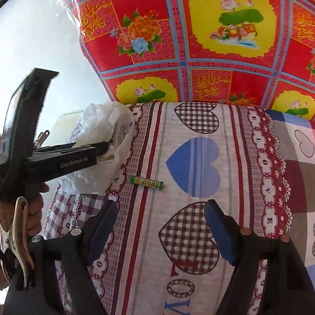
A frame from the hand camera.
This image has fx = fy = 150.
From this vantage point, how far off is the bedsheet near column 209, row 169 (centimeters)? 19.2 centimeters.
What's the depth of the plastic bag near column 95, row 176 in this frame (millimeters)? 187 millimeters.
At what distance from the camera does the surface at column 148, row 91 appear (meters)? 0.265 meters.
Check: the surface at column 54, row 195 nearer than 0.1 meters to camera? No.
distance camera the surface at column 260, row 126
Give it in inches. 8.0 inches.
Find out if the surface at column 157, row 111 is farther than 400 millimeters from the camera No.
